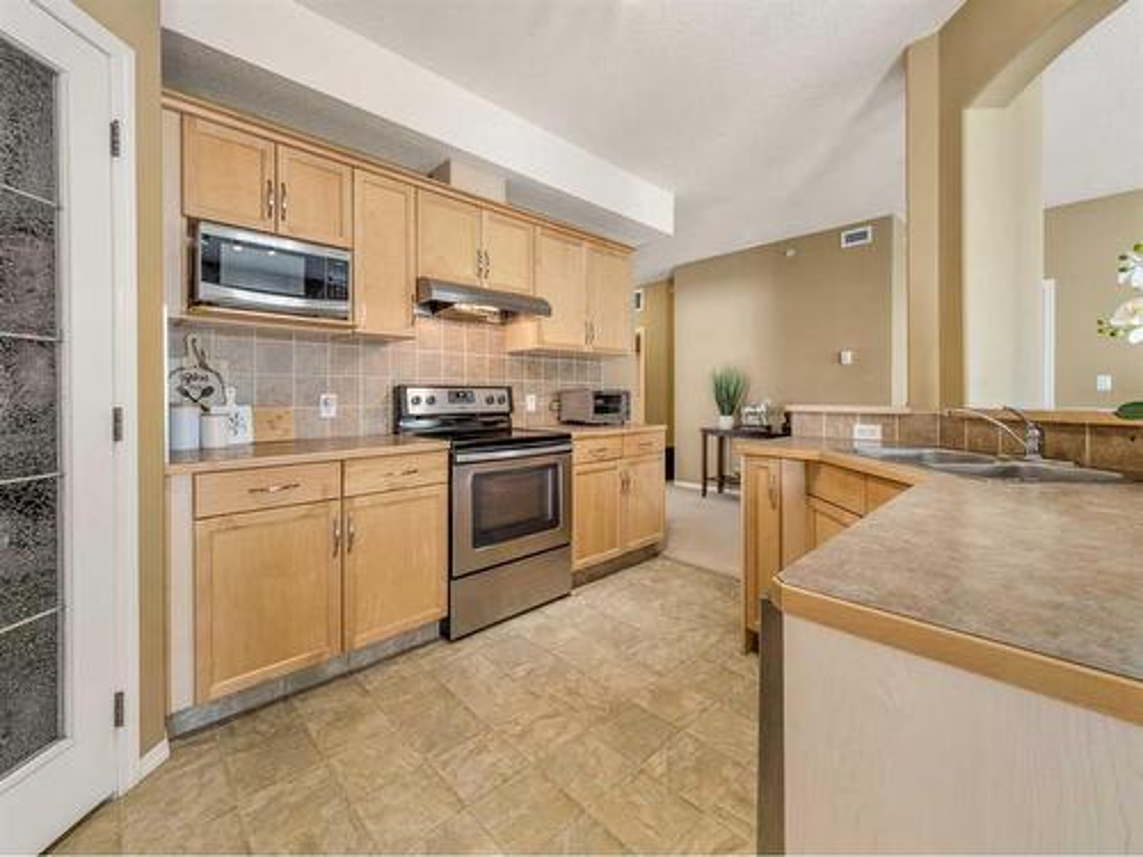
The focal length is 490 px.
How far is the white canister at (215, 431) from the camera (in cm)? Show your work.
Edges: (212, 412), (212, 449)
Actual size: about 14.8 cm
Apparent size = 449 - 412 = 37 px
Distance from the camera = focal length * actual size / apparent size = 490 * 14.8 / 37 = 196.0 cm
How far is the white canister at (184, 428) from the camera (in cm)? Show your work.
Edges: (185, 402), (183, 452)
Actual size: about 19.0 cm
Apparent size = sqrt((185 - 183)^2 + (452 - 402)^2) = 50 px
Distance from the camera = focal length * actual size / apparent size = 490 * 19.0 / 50 = 186.2 cm
